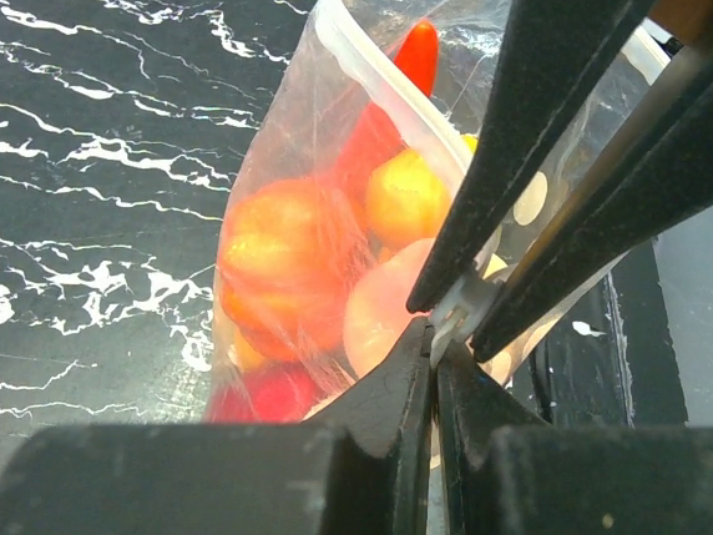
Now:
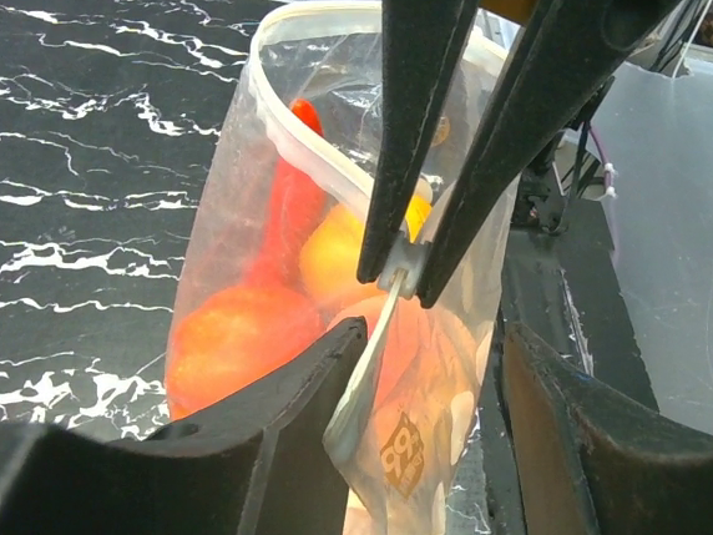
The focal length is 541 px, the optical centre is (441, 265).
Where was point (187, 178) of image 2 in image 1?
[254, 100]
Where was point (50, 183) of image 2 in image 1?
[121, 82]
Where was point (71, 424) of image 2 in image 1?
[123, 313]
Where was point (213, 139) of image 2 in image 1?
[282, 66]
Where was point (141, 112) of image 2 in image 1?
[215, 29]
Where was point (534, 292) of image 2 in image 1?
hidden
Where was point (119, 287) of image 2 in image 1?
[179, 192]
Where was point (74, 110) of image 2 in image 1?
[150, 15]
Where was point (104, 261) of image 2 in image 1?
[167, 165]
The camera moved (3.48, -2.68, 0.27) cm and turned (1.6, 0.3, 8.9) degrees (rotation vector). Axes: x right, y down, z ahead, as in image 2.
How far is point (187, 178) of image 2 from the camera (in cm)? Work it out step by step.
In image 1: (254, 100)
Lens distortion: small
Without the rotation = (254, 100) rotated by (-1.6, -0.3, -8.9) degrees = (230, 147)
Parallax in x = 230 − 187 = 43 px
Pixels from centre = 230 − 441 = -211 px
Depth = (focal length × move right − pixels from centre × move ahead) / parallax = (541 × 3.48 − (-211) × 0.27) / 43 = (1882.68 − (-56.97)) / 43 = 1939.65 / 43 = 45.1 cm
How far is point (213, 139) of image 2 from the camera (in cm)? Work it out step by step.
In image 1: (282, 66)
Lens distortion: small
Without the rotation = (282, 66) rotated by (-1.6, -0.3, -8.9) degrees = (253, 109)
Parallax in x = 253 − 213 = 40 px
Pixels from centre = 253 − 441 = -188 px
Depth = (focal length × move right − pixels from centre × move ahead) / parallax = (541 × 3.48 − (-188) × 0.27) / 40 = (1882.68 − (-50.76)) / 40 = 1933.44 / 40 = 48.3 cm
